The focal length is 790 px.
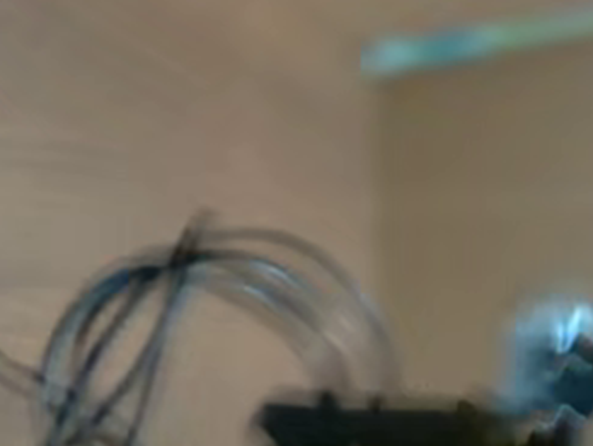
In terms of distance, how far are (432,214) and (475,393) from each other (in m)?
0.249

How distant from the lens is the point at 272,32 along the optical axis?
35.28 inches

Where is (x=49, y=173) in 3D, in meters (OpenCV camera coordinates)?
(-0.184, -0.037, 0.572)

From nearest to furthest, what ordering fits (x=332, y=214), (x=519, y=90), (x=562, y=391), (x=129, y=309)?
(x=562, y=391) < (x=129, y=309) < (x=332, y=214) < (x=519, y=90)

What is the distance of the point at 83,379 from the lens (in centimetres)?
58.6

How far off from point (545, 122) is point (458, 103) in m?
0.120

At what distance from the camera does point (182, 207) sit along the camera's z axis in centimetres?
71.8

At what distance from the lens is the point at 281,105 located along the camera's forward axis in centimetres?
90.8

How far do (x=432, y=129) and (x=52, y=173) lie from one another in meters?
0.679

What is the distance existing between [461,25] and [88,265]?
652 mm

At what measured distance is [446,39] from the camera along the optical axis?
3.613 feet

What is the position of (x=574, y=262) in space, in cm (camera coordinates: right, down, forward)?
(34.4, 5.2, 102.5)

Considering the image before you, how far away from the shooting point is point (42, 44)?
57.5cm

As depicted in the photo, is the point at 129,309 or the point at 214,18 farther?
the point at 214,18

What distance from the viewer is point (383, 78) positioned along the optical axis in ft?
3.877

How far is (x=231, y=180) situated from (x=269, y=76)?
0.150 m

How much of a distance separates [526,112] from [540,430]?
0.845 metres

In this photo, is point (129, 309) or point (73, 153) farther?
point (129, 309)

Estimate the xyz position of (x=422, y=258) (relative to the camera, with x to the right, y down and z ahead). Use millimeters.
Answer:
(171, 50, 1117)

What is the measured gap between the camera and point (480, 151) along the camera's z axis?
1098 millimetres

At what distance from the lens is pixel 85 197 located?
605mm

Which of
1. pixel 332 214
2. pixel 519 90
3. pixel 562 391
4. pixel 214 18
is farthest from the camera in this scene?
pixel 519 90
